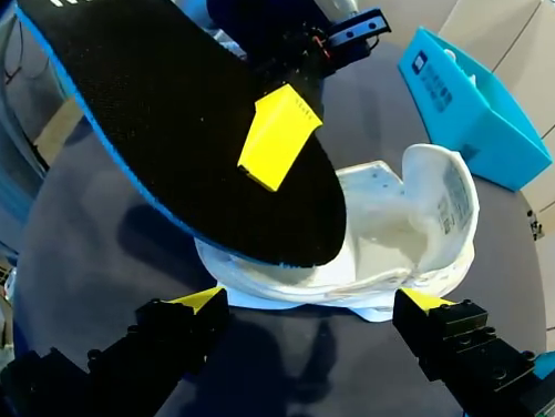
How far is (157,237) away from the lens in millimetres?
220

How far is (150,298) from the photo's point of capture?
0.630 ft

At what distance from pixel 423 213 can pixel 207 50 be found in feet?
0.534

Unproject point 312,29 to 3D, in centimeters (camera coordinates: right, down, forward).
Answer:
(1.7, -10.9, 11.0)

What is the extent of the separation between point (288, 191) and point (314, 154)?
0.036m

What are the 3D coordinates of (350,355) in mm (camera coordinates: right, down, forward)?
(66, 144, 187)

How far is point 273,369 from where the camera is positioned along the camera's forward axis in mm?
176

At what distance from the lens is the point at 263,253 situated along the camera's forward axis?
0.086 m

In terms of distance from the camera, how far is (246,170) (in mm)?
86

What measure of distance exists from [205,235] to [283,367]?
177 millimetres

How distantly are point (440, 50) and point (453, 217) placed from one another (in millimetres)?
449

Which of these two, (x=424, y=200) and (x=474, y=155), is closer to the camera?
(x=424, y=200)

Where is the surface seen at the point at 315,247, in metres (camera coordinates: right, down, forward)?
(0.019, 0.020, 0.114)

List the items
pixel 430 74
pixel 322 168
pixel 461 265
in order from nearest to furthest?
1. pixel 322 168
2. pixel 461 265
3. pixel 430 74

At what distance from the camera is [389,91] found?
40.8cm

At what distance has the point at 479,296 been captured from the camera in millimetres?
222

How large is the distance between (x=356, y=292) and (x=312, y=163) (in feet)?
0.257

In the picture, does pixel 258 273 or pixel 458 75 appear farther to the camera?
pixel 458 75

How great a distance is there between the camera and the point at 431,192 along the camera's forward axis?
4.93 inches

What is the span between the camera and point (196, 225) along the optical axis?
67 millimetres

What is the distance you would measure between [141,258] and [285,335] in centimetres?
16.1

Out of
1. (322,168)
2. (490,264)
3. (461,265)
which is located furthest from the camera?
(490,264)

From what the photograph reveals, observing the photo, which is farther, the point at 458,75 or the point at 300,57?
the point at 458,75
